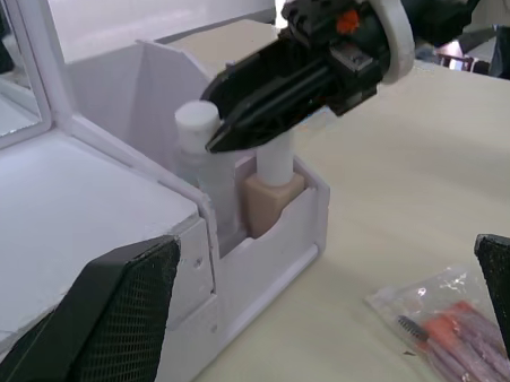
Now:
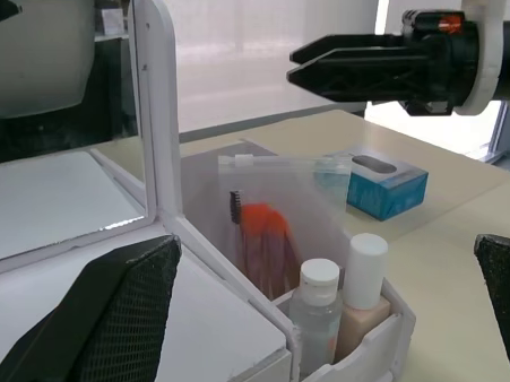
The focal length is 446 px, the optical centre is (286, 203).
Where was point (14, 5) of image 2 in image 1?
out of view
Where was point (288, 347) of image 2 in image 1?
[201, 214]
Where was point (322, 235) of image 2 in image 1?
hidden
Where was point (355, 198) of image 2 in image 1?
hidden
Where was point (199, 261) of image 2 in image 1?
[103, 155]
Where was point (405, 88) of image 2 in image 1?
moved
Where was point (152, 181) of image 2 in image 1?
[37, 81]
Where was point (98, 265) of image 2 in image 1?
on the gripper
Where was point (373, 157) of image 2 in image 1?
hidden
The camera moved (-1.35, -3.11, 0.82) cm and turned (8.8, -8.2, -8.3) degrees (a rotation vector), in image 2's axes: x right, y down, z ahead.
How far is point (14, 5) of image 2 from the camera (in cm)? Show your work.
Same point in image 1: out of view, so can't triangulate
Estimated depth ≈ 18.5 cm
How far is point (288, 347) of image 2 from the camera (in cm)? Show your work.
Same point in image 1: (201, 214)
Lens distortion: small
With the camera's turn undone = (201, 214) rotated by (-8.8, 8.2, 8.3) degrees = (259, 275)
Parallax in y = 275 - 347 = -72 px
Pixels from centre = 275 - 203 = 72 px
Depth = (focal length * move down - pixels from centre * move ahead) / parallax = (446 * (-3.11) - 72 * 0.82) / (-72) = (-1387.06 - 59.04) / (-72) = -1446.1 / (-72) = 20.1 cm
